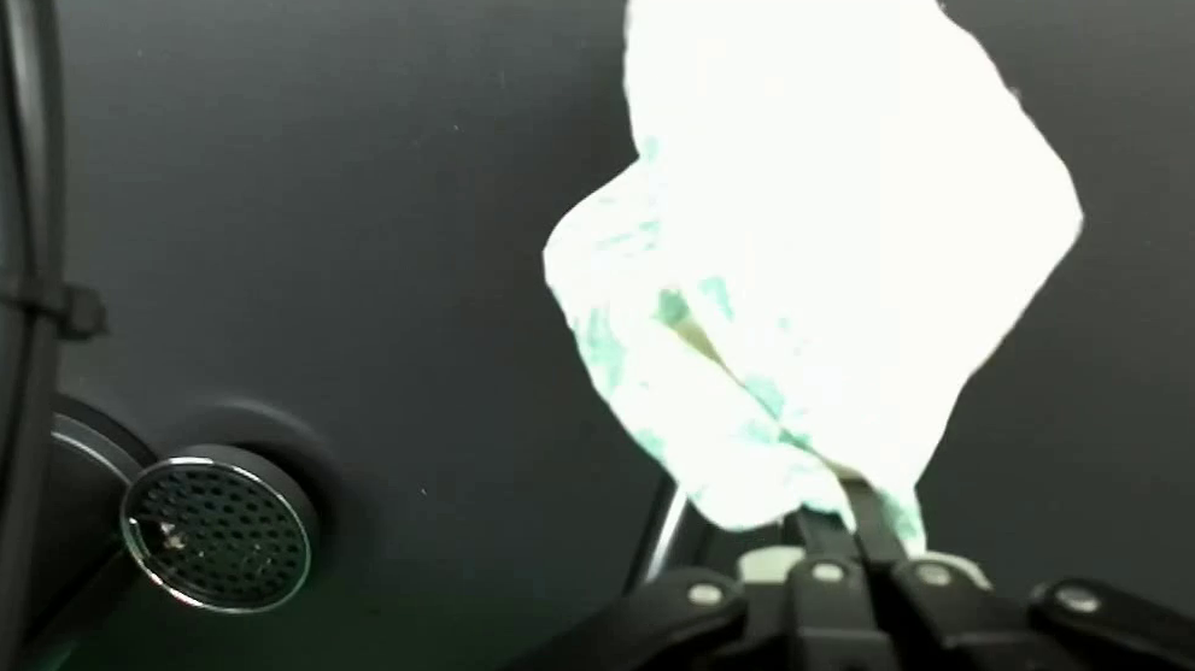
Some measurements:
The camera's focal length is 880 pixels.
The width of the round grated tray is 9 centimetres.
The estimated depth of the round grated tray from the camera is 43 centimetres.
